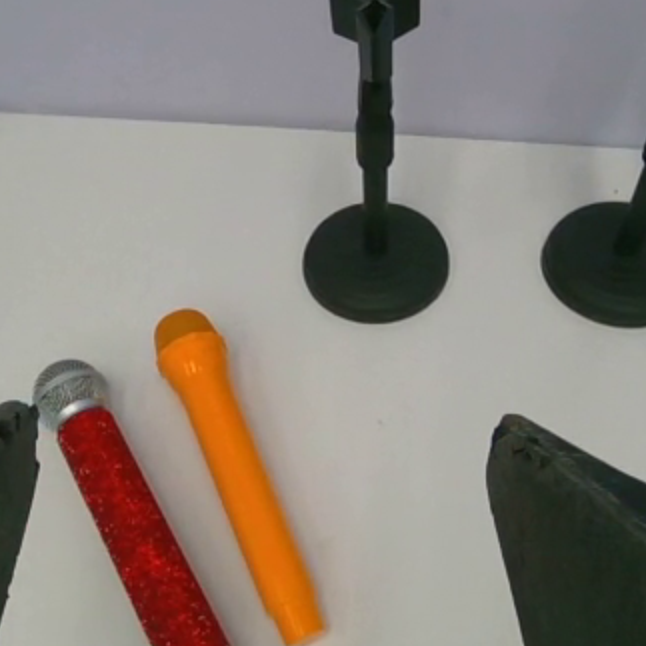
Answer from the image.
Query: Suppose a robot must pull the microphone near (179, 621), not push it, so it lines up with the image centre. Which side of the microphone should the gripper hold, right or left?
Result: right
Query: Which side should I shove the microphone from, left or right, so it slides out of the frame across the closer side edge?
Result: right
